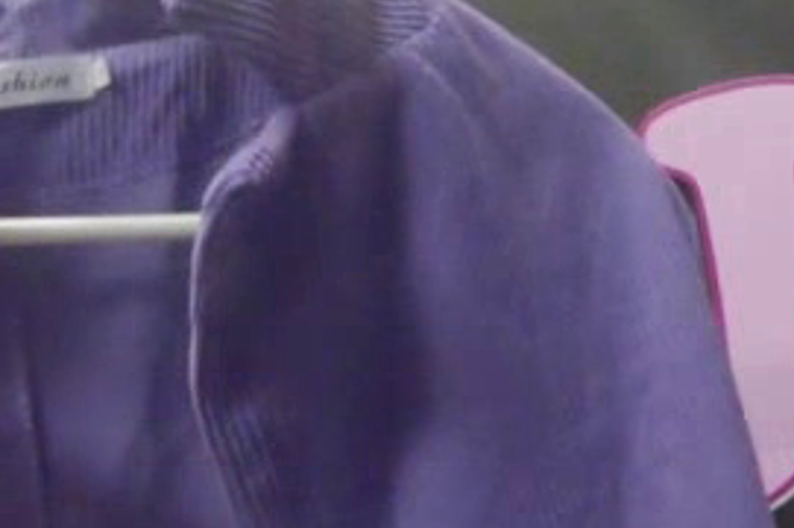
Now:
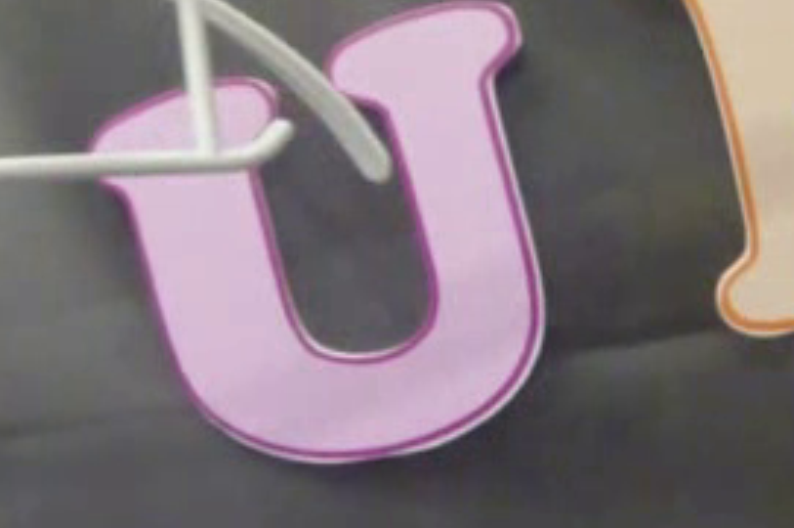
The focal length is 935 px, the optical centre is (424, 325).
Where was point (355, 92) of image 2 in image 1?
[668, 163]
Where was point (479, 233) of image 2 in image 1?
[780, 325]
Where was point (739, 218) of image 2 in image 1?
out of view
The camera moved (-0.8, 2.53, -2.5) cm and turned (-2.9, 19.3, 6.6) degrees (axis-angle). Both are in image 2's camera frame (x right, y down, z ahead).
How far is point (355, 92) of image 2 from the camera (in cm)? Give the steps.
Same point in image 1: (668, 163)
Lens distortion: too large to triangulate
Estimated depth ≈ 56.1 cm
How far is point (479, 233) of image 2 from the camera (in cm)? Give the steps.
Same point in image 1: (780, 325)
Lens distortion: too large to triangulate
Estimated depth ≈ 55.5 cm
